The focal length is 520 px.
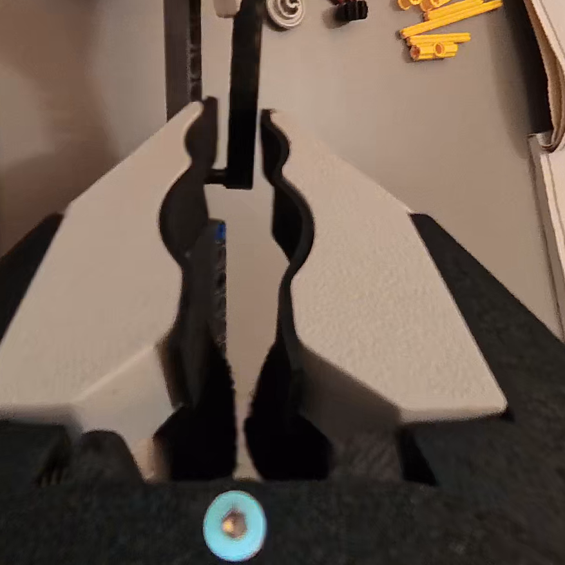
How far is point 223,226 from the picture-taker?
189mm

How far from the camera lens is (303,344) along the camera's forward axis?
0.247 feet

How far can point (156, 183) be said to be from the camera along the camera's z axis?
0.324ft

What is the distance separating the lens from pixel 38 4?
0.154 meters

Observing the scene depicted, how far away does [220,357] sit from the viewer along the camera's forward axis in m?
0.206

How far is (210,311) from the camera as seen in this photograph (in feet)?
0.637

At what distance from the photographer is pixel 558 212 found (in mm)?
291

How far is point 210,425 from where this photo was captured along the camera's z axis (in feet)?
0.687
